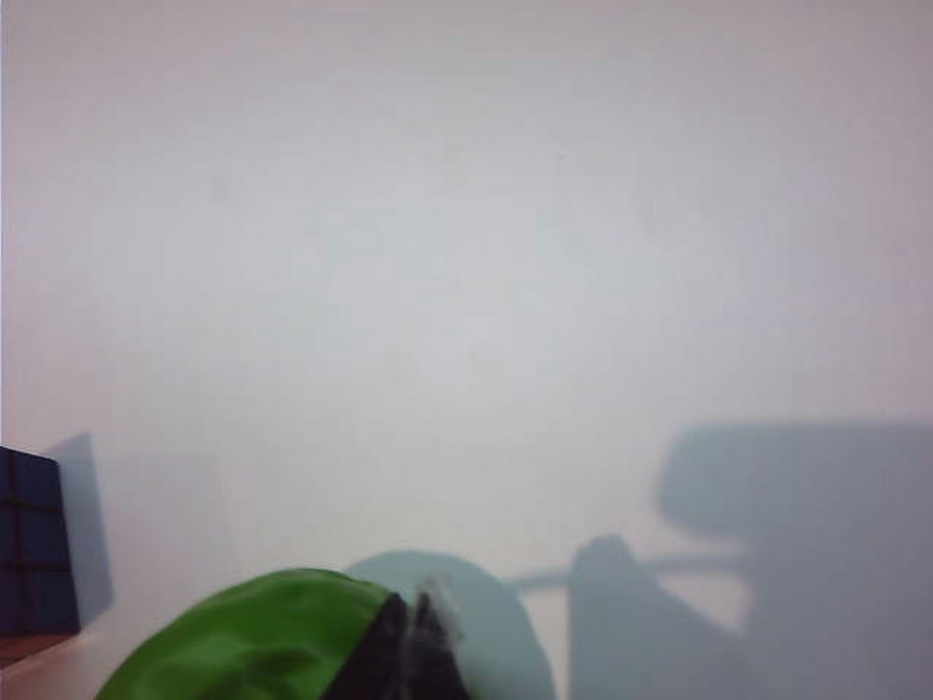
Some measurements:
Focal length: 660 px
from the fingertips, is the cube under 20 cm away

yes

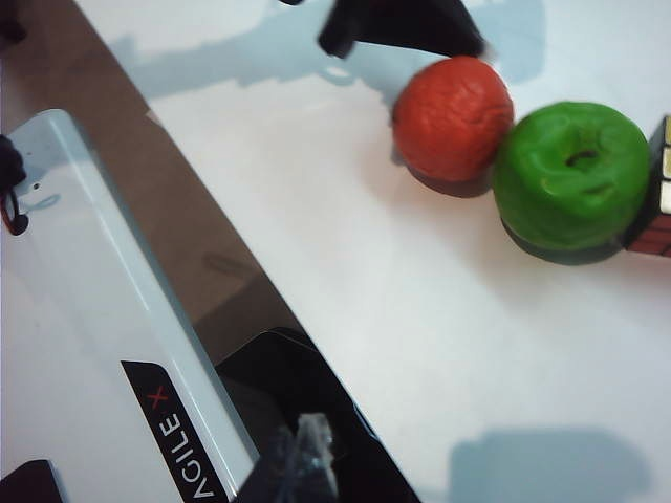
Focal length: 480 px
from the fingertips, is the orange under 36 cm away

yes

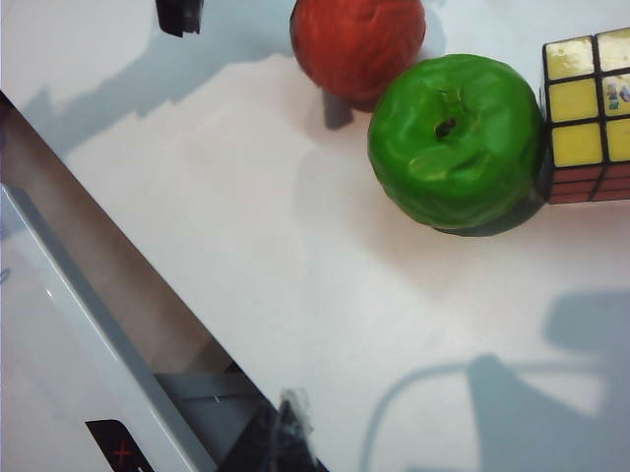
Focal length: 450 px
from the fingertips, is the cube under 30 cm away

yes

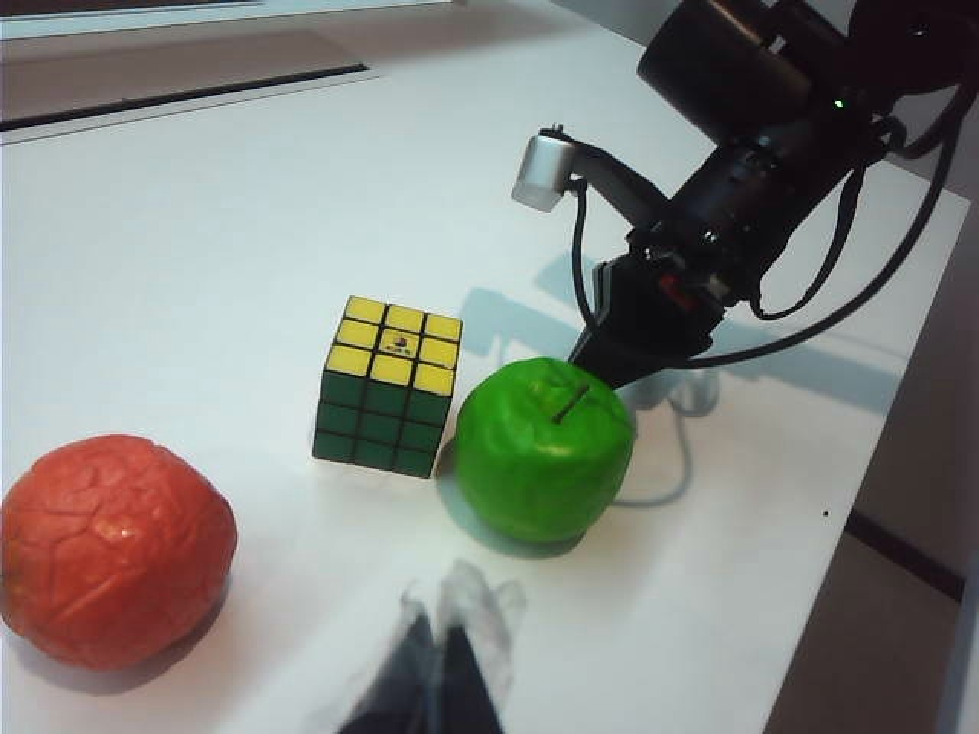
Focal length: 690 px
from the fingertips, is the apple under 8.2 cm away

no

